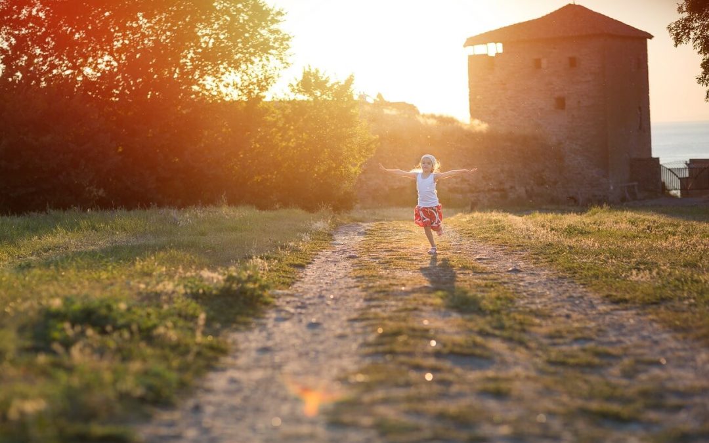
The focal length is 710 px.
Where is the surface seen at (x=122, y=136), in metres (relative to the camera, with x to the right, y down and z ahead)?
(-7.90, -2.90, 24.20)

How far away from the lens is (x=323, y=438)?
410 cm

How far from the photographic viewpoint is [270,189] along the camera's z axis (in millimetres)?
27844

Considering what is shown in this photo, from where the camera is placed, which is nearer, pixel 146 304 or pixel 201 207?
pixel 146 304

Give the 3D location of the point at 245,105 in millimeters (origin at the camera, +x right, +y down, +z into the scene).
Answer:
(-4107, -4341, 26719)

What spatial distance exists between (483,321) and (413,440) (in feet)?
10.6

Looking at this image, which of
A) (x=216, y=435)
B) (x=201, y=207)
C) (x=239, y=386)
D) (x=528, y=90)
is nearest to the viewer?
(x=216, y=435)

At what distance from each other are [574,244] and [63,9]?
1914cm

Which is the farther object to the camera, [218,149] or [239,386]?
[218,149]

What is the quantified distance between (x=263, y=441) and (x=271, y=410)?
1.66ft

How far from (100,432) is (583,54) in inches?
1984

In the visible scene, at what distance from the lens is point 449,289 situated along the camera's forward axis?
9141 millimetres

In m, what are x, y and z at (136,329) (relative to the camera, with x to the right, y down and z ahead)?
(-1.88, 0.93, 6.14)

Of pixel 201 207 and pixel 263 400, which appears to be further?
pixel 201 207

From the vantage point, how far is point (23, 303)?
703 centimetres

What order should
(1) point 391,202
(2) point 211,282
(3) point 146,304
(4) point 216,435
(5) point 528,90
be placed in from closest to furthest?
1. (4) point 216,435
2. (3) point 146,304
3. (2) point 211,282
4. (1) point 391,202
5. (5) point 528,90

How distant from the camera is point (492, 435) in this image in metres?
4.16

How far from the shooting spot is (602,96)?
49469 mm

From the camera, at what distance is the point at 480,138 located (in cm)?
4853

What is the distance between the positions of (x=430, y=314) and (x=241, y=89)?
20.7 metres

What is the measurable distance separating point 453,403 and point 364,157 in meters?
25.2

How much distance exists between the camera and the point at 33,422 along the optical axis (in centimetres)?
399

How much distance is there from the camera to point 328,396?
4.84 meters
